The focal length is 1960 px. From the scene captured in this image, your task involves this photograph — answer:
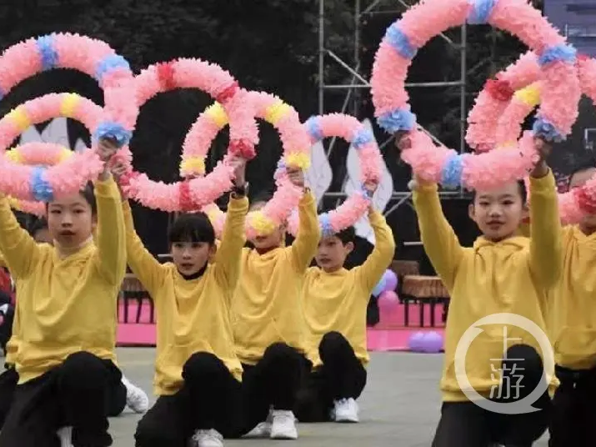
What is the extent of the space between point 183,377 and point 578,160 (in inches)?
532

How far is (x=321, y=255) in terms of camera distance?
1436 centimetres

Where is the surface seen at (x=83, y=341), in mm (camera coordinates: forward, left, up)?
(9491, 1037, -571)

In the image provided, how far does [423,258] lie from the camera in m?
29.9

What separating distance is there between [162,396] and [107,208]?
5.77ft

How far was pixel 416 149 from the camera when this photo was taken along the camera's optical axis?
8684mm

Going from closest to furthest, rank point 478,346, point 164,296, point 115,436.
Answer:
1. point 478,346
2. point 164,296
3. point 115,436

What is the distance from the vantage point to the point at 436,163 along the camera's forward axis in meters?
8.60

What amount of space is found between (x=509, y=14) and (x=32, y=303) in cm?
270

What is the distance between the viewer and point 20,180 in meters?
9.19

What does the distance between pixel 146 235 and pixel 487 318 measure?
2400 centimetres

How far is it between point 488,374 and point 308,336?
17.3 feet

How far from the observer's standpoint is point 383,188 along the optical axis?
87.1 feet

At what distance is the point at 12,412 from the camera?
31.1ft

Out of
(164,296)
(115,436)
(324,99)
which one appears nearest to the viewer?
(164,296)

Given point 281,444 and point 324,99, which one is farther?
point 324,99

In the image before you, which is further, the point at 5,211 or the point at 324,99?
the point at 324,99

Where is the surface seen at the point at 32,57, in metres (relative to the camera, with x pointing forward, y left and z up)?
(10.28, 1.39, 0.87)

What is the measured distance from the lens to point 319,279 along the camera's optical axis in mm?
14182

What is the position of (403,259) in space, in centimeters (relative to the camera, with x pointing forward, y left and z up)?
(2972, -160, -55)

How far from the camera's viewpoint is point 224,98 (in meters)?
11.1

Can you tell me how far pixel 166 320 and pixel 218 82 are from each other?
1.42 meters
